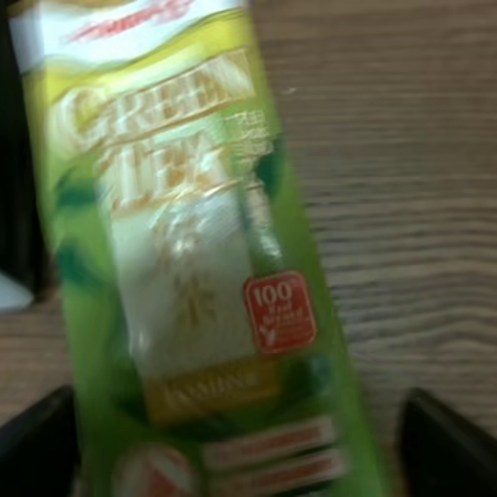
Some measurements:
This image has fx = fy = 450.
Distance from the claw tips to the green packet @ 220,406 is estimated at 1.2 centimetres.
